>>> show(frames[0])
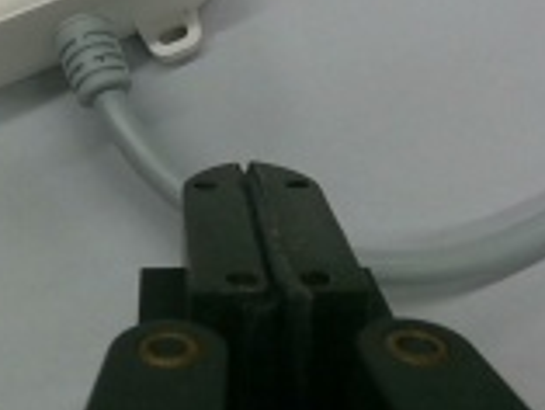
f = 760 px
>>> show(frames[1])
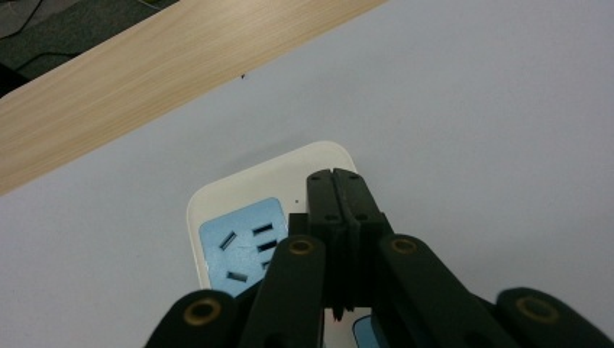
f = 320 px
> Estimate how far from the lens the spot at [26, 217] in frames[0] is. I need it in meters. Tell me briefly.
The spot at [26, 217] in frames[0] sits about 0.164m away.
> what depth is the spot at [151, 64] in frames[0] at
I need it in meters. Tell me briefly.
Estimated at 0.172m.
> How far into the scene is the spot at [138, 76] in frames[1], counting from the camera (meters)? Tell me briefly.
The camera is 0.220m from the spot at [138, 76] in frames[1].
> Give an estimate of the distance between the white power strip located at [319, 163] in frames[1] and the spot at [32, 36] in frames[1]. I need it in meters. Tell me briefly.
Somewhere around 1.684m.
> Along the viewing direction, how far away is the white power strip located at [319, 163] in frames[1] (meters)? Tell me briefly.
It's roughly 0.122m from the lens.
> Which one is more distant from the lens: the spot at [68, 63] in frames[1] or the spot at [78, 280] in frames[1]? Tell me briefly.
The farther one is the spot at [68, 63] in frames[1].
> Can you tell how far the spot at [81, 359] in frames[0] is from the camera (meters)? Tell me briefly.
Around 0.158m.
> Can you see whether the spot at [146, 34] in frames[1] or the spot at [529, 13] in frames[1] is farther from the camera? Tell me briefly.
I'd go with the spot at [146, 34] in frames[1].
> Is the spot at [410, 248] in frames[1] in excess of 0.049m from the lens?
Yes.
